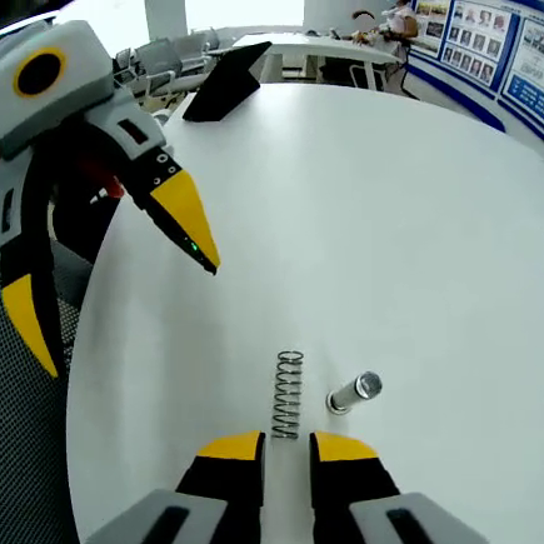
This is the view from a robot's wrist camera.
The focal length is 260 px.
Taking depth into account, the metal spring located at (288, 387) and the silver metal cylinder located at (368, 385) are 0.067 metres apart.
